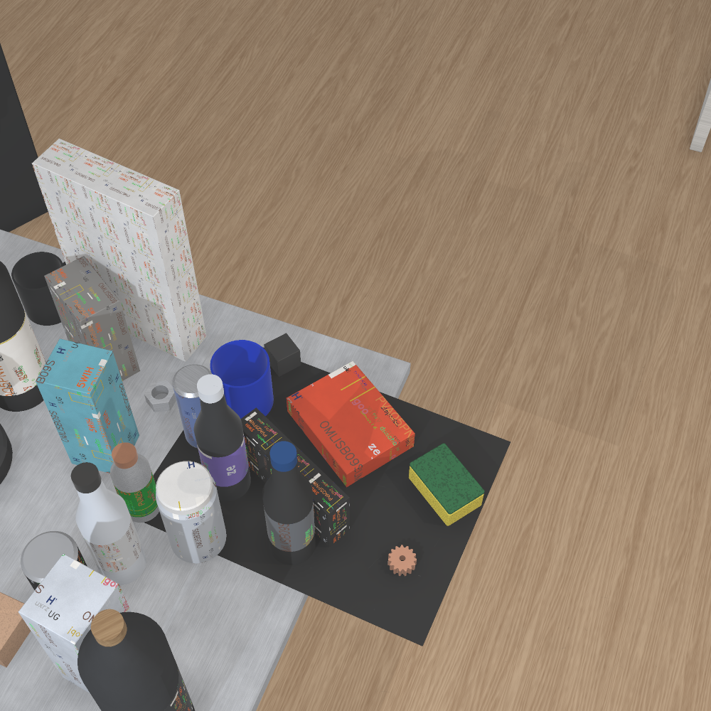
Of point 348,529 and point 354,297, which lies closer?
point 348,529

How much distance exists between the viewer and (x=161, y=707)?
3.339 ft

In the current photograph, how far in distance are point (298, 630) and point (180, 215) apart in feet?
3.105

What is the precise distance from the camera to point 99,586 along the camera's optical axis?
1055mm

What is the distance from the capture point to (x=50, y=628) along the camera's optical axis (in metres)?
1.028

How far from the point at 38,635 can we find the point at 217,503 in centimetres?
25.5

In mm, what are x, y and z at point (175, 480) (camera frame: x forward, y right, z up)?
(1196, -214, -149)

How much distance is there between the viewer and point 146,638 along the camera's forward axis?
96.2 cm

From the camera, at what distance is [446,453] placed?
1.343m

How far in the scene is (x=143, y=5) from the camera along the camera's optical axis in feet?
10.130

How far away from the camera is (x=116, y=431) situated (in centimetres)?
131.6

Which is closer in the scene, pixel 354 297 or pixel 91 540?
pixel 91 540

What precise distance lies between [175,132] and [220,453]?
170.0 cm

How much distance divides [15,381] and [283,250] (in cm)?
118.9

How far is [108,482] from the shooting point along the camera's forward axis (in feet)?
4.465

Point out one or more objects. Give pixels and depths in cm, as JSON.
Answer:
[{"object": "bottle", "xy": [221, 441], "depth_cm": 122.8}, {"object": "gear", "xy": [400, 564], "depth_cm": 127.5}]

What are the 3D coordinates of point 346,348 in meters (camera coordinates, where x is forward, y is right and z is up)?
(1.498, -0.013, 0.011)

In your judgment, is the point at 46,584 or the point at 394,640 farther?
the point at 394,640
